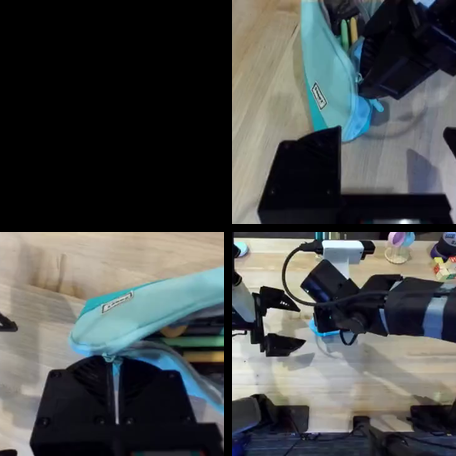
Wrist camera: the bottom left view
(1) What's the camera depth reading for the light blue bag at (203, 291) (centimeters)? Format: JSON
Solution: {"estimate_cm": 18.9}
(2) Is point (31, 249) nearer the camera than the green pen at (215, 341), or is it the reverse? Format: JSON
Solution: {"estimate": "green pen at (215, 341)"}
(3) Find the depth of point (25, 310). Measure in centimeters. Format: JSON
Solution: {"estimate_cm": 28.8}
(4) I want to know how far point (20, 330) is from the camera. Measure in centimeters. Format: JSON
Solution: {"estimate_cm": 29.2}
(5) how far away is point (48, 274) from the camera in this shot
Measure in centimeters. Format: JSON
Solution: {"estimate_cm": 27.7}
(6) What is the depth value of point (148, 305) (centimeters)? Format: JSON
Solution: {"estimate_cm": 19.9}
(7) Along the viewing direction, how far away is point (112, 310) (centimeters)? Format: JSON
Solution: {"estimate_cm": 21.5}
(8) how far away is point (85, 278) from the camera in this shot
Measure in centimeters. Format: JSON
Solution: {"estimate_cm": 26.7}
